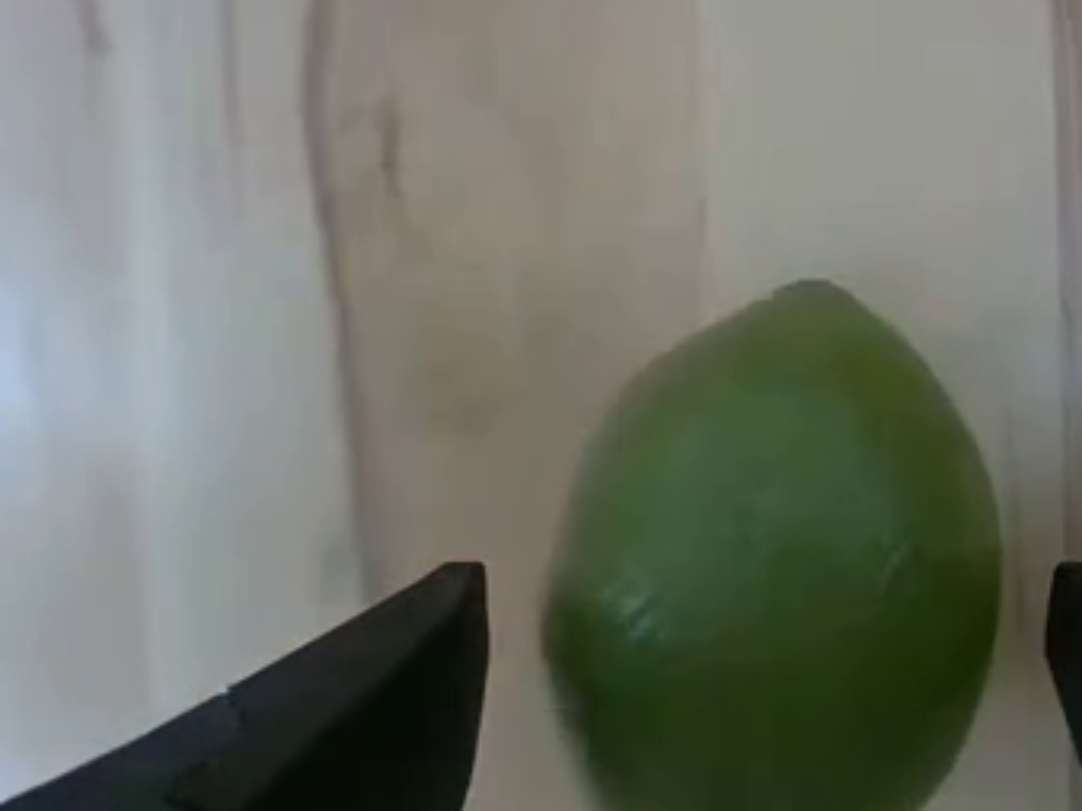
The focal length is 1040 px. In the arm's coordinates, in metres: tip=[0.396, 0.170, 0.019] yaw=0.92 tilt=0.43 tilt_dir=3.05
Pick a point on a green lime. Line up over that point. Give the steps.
Green lime: pixel (773, 582)
Where the gripper would land: (774, 604)
Error right in the image ≈ 0.002 m
Error up in the image ≈ 0.004 m
Image right, in the arm's axes = (cos(yaw), sin(yaw)) = (cos(0.92), sin(0.92)) = (0.606, 0.796)
Image up, in the arm's axes = (-sin(yaw), cos(yaw)) = (-0.796, 0.606)
Move = error right × image right + error up × image up = 0.002 × (0.606, 0.796) + 0.004 × (-0.796, 0.606) = (-0.002, 0.004) m
Goal = tip + move = (0.396, 0.170) + (-0.002, 0.004) = (0.394, 0.174) m
Distance to move = √((-0.002)² + 0.004²) = 0.004 m
Lined up before moving (within 0.02 m)? 0.004 < 0.02, so yes
